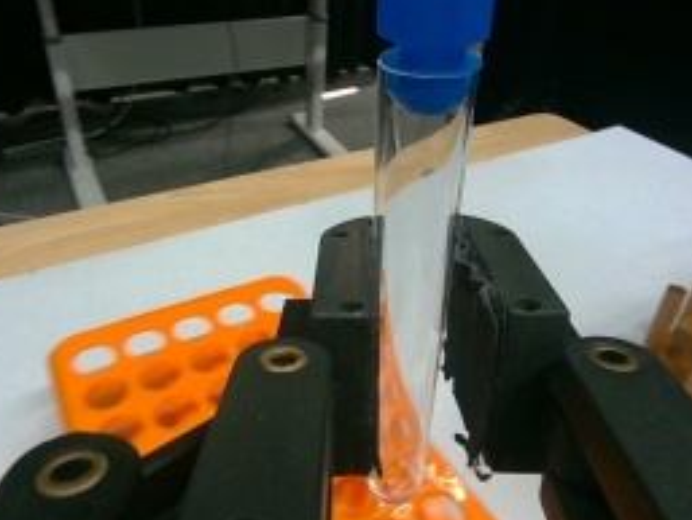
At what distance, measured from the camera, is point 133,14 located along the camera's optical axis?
6.220 ft

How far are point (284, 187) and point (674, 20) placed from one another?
0.964m

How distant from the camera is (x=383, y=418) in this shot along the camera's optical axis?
0.320 ft

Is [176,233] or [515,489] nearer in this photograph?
[515,489]

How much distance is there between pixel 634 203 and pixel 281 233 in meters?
0.312

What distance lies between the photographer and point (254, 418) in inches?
2.46

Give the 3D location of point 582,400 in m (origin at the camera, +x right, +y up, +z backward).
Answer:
(0.027, -0.016, -0.066)

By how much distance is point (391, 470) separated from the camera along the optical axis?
107 mm

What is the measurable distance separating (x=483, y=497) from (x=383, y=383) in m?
0.209

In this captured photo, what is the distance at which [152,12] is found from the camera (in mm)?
1916

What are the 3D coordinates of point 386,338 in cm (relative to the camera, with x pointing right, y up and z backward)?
(0.6, -1.2, -8.8)

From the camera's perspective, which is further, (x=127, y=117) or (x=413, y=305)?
(x=127, y=117)

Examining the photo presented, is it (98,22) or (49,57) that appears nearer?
(49,57)

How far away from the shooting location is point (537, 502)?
27.2 cm

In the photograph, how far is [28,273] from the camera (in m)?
0.379

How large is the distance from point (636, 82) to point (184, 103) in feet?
5.099

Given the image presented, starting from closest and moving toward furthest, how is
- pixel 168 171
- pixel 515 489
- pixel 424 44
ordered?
pixel 424 44
pixel 515 489
pixel 168 171

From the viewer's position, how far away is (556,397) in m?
0.073

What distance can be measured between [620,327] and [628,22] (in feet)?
3.442

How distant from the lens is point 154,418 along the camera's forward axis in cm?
23.9

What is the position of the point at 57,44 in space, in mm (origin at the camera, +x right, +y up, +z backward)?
(-728, 545, -1477)

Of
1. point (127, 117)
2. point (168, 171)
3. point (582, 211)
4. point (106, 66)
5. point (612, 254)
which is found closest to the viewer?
point (612, 254)

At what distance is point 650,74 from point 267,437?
1.331 meters
